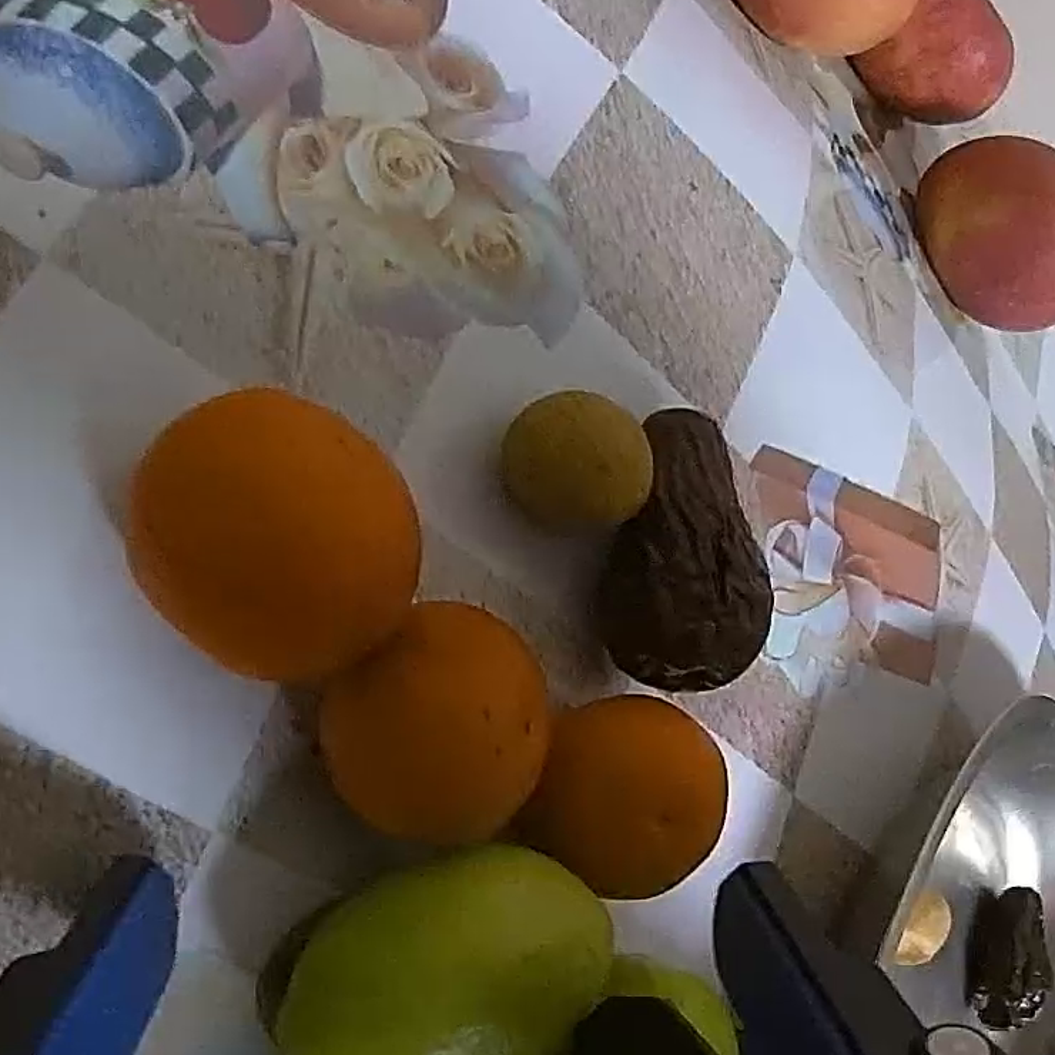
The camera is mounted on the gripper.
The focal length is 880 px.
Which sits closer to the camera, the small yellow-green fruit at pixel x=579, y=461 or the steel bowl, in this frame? the small yellow-green fruit
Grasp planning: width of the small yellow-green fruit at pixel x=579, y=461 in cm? approx. 2.6cm
